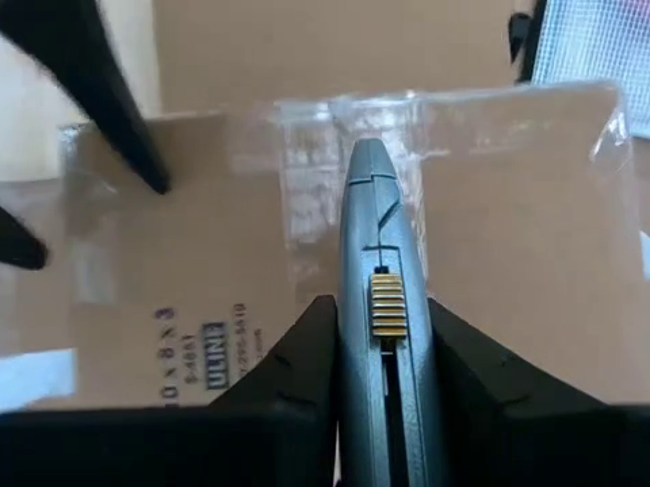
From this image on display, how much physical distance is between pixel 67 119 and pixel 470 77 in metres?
0.23

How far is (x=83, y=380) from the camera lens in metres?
0.17

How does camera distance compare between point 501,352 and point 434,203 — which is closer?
point 501,352

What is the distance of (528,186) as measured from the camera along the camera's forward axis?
0.15 m

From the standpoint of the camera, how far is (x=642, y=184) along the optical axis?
0.25 metres

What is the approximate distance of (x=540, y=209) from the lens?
148 millimetres

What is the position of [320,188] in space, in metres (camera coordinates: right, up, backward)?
(-0.002, 0.021, -0.166)

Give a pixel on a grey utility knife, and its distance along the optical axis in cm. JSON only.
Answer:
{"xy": [373, 257], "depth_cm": 9.1}

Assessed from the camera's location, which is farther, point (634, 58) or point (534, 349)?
point (634, 58)

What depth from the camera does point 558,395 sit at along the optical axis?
2.35 inches

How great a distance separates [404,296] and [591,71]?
240 millimetres

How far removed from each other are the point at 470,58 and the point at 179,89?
0.17 meters

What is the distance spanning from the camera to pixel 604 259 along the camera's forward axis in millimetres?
146

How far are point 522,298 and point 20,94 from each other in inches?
11.09

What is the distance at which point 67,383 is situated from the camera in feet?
0.81

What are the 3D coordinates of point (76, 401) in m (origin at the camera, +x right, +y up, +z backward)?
(-0.093, -0.059, -0.166)

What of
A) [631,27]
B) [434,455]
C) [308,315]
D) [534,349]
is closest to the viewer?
[434,455]

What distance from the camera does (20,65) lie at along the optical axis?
0.25 meters
